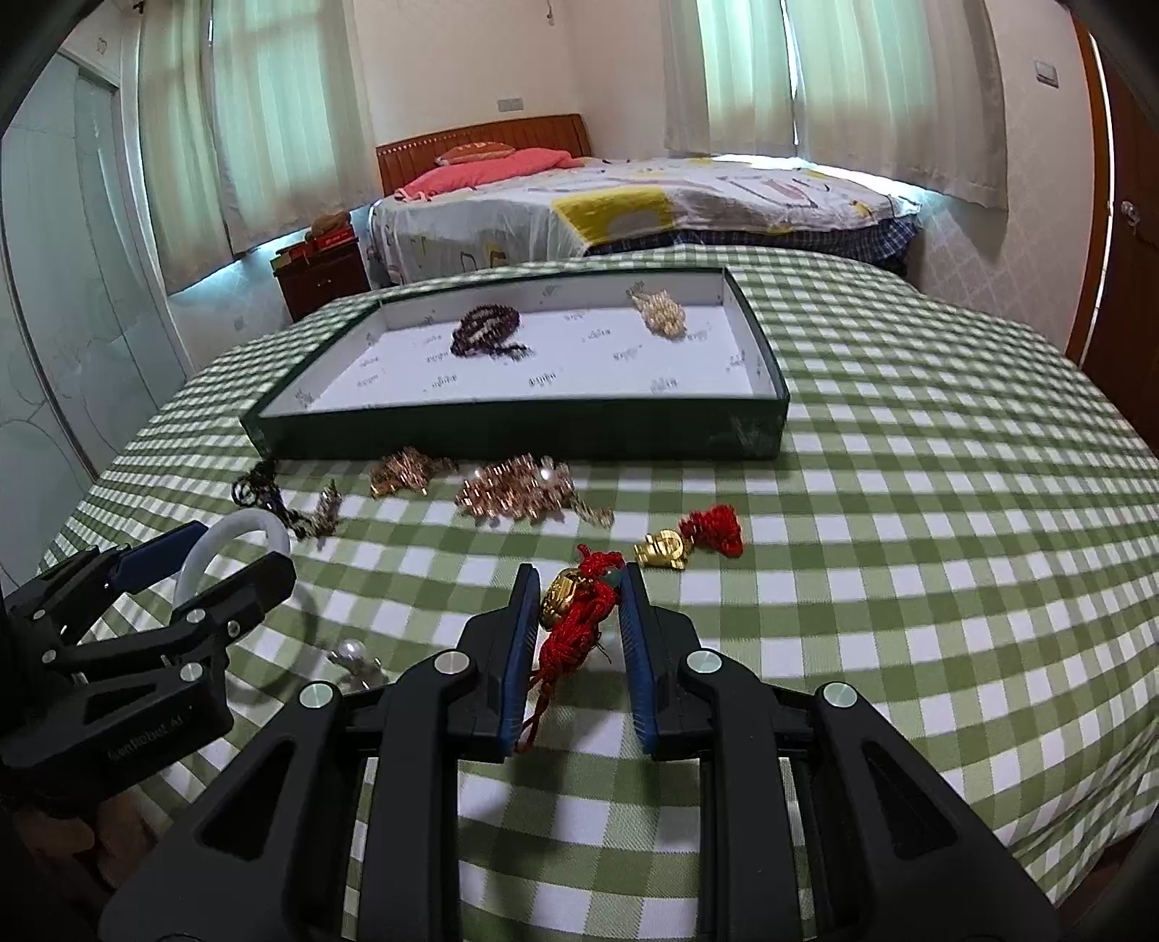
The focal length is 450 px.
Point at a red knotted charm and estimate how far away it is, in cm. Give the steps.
Pixel: (714, 527)
Edge pixels: (691, 541), (740, 528)
Size in pixels = √((740 − 691)² + (541 − 528)²) = 51 px
Actual size ≈ 2.0 cm
Depth = focal length × actual size ÷ size in pixels = 450 × 2.0 ÷ 51 = 17.6 cm
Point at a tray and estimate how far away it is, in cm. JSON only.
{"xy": [344, 417], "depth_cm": 22.1}
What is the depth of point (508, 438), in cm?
21.3
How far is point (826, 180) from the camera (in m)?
1.096
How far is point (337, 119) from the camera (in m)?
1.572
